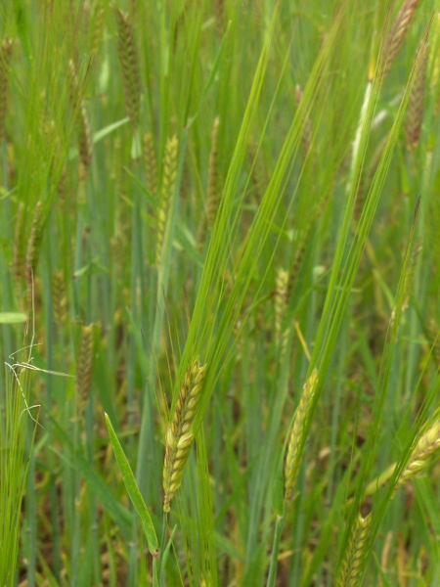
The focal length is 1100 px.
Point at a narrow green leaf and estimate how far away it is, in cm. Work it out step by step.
Pixel: (133, 490)
Edge pixels: (105, 414), (157, 555)
Size in the image = sqrt((157 - 105)^2 + (555 - 414)^2) = 150 px
Real size: about 7.3 cm
Distance from the camera = focal length * real size / size in the image = 1100 * 7.3 / 150 = 53.5 cm
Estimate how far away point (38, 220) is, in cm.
63.3
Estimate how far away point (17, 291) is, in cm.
69.1
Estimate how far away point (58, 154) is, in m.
0.653
